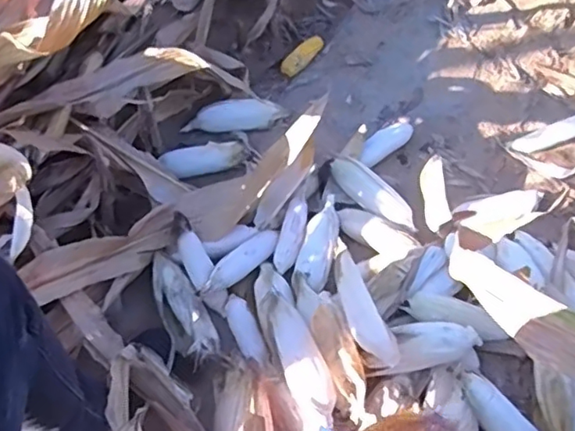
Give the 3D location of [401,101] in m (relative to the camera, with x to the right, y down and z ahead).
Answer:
(0.273, -0.271, 1.364)

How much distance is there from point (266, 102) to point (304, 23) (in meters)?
0.34

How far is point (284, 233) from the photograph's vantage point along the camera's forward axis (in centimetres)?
109.7

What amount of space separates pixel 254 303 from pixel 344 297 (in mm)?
186

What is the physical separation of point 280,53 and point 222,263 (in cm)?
68.2

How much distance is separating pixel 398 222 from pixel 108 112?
0.59 meters

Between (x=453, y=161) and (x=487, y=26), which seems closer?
(x=453, y=161)

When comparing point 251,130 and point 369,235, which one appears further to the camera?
point 251,130

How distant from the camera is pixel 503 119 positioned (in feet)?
4.39

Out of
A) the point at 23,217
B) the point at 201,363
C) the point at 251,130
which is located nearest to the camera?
the point at 23,217

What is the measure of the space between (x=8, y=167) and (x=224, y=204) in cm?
40.8

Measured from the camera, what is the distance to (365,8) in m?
1.56

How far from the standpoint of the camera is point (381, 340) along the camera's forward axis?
2.819 ft

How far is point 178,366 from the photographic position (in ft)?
3.17

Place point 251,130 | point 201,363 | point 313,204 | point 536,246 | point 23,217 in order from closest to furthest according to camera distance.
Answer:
point 23,217 → point 201,363 → point 536,246 → point 313,204 → point 251,130

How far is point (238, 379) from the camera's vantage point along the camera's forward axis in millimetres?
893

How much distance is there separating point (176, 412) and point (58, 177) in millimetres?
504

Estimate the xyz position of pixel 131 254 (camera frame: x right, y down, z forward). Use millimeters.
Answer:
(-280, 71, 1029)

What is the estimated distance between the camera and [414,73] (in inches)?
55.58

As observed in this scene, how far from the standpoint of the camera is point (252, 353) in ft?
3.17

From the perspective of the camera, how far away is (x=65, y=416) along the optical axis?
725 mm

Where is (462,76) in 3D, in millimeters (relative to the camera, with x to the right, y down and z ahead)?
(430, -340, 1403)

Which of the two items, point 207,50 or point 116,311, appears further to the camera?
point 207,50
